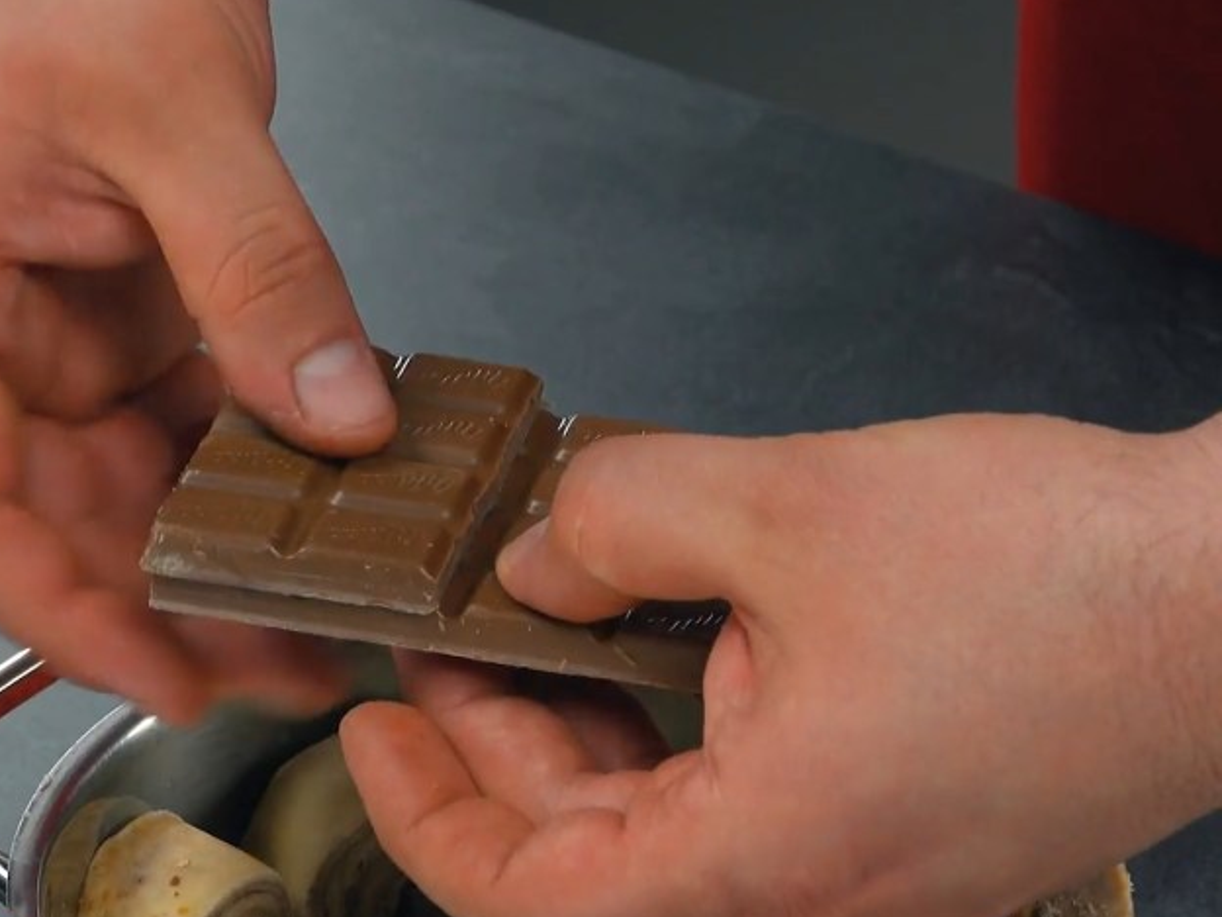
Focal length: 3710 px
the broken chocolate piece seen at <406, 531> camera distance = 74 centimetres
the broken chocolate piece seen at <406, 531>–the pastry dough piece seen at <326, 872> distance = 9 centimetres
